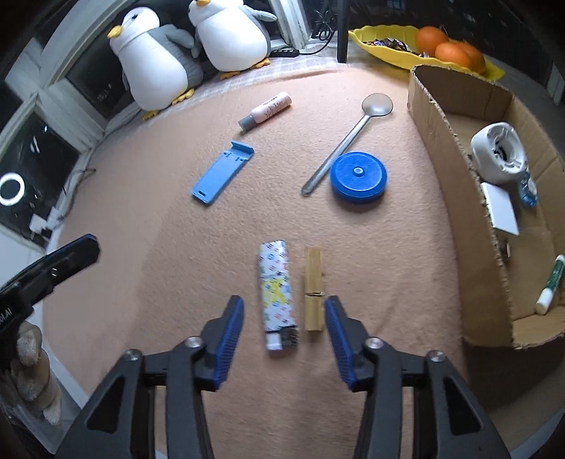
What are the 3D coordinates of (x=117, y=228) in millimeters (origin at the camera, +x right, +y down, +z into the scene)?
(-246, -25, 255)

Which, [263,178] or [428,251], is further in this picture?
[263,178]

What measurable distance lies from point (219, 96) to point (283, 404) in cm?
42.5

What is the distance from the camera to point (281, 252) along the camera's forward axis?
0.538 ft

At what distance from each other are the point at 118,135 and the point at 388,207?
660 mm

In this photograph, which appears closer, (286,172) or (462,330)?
(462,330)

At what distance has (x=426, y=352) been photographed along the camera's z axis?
0.387 ft

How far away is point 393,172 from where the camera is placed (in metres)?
0.171

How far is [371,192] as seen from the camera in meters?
0.157

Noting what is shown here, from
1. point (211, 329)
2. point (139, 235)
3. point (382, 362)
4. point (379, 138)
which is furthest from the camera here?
point (139, 235)

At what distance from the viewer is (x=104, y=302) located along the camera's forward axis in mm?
217

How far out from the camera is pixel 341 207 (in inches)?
6.82

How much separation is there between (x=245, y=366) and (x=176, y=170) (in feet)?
0.808

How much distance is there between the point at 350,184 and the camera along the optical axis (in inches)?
6.43

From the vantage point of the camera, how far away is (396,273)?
14.4 cm

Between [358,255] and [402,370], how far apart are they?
0.346 feet

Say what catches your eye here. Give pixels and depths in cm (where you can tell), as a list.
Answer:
- metal spoon (349,141): 19.0 cm
- pink tube (267,109): 22.5 cm
- blue flat phone stand (222,171): 21.9 cm
- yellow bowl (388,53)
- patterned lighter (277,289): 15.4 cm
- wooden clothespin (314,289): 14.9 cm

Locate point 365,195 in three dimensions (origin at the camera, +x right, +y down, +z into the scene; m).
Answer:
(0.063, -0.039, 0.158)
